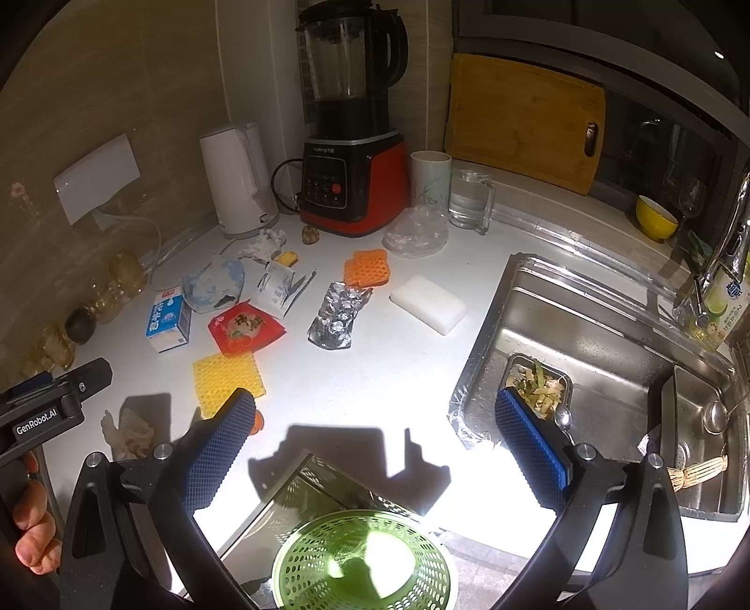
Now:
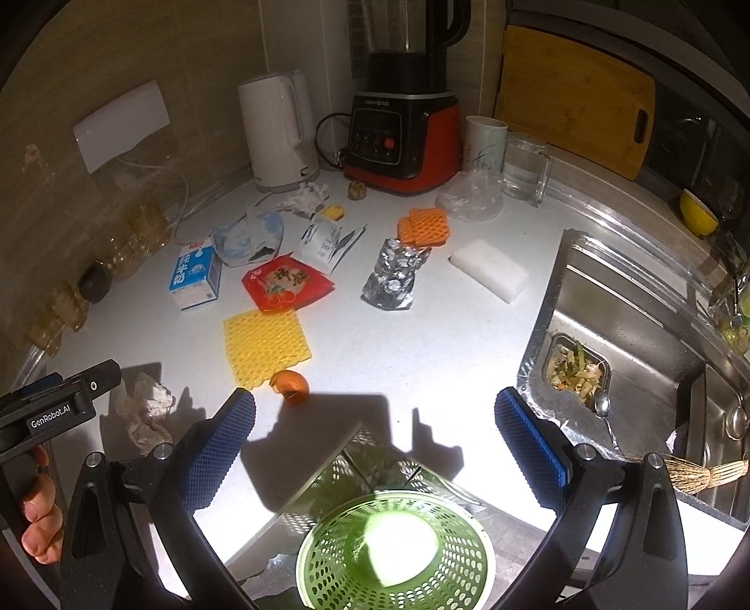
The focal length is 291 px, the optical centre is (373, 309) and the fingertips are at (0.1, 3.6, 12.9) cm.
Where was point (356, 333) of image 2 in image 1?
[303, 371]
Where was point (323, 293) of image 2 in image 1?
[275, 336]
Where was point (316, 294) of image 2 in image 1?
[270, 338]
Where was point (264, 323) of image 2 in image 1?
[226, 365]
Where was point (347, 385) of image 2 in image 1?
[295, 417]
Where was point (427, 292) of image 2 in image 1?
[368, 330]
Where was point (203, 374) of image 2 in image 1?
[177, 409]
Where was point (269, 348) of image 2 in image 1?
[230, 387]
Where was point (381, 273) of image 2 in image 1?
[325, 316]
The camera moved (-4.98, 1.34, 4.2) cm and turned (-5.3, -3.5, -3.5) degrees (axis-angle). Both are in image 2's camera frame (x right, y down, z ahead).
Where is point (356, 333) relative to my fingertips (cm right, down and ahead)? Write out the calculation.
In image 1: (303, 371)
Lens distortion: too large to triangulate
Depth ≈ 31.6 cm
Right of the camera = (x - centre x) * depth / focal length = (356 - 373) * 31.6 / 291 = -1.8 cm
Down from the camera = (y - centre y) * depth / focal length = (333 - 309) * 31.6 / 291 = 2.6 cm
Offset = (right, down, depth) - fingertips = (-1.8, 2.6, 31.6) - (0.1, 3.6, 12.9) = (-1.9, -1.0, 18.7) cm
Between the fingers? no
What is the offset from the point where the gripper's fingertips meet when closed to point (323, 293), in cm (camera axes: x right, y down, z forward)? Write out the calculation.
In image 1: (275, 336)
Lens distortion: too large to triangulate
Depth ≈ 34.8 cm
Right of the camera = (x - centre x) * depth / focal length = (323 - 373) * 34.8 / 291 = -6.0 cm
Down from the camera = (y - centre y) * depth / focal length = (293 - 309) * 34.8 / 291 = -1.9 cm
Offset = (right, down, depth) - fingertips = (-6.0, -1.9, 34.8) - (0.1, 3.6, 12.9) = (-6.1, -5.5, 21.9) cm
Between the fingers? no
